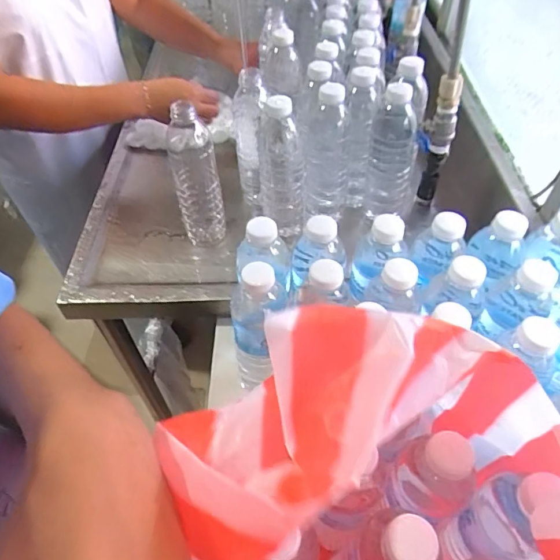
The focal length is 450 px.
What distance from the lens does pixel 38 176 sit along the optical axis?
2.935 feet

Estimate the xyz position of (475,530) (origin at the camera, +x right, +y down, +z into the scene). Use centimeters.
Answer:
(15.4, 19.7, 35.4)

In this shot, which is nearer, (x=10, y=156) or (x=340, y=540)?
(x=340, y=540)

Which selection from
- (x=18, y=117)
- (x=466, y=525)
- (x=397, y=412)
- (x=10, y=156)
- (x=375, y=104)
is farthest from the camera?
(x=10, y=156)

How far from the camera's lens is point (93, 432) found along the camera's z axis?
20.2cm

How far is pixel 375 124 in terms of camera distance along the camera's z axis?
0.61 metres

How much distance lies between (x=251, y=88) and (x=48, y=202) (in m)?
0.58

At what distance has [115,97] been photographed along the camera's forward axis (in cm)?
71.5

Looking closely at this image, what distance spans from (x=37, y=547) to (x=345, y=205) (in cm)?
58.2

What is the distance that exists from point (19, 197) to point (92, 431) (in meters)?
0.96

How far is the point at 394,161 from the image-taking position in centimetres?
64.7

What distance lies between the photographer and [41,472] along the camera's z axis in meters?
0.19

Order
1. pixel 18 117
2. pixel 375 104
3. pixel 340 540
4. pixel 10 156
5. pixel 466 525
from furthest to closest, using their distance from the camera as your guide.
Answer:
pixel 10 156
pixel 18 117
pixel 375 104
pixel 340 540
pixel 466 525

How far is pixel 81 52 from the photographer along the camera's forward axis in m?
0.79

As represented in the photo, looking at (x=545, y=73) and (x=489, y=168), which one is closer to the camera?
(x=489, y=168)

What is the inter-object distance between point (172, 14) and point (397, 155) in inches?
20.84

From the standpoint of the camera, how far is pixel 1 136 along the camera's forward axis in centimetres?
84.2

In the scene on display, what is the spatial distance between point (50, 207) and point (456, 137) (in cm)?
81.4

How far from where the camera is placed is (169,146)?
81.3cm

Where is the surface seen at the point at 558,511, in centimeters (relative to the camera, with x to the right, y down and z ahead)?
(15.6, 13.0, 25.3)

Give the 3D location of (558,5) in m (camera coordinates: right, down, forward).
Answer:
(0.499, -0.491, 0.806)

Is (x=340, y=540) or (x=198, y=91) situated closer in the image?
(x=340, y=540)

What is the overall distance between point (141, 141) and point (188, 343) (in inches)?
33.55
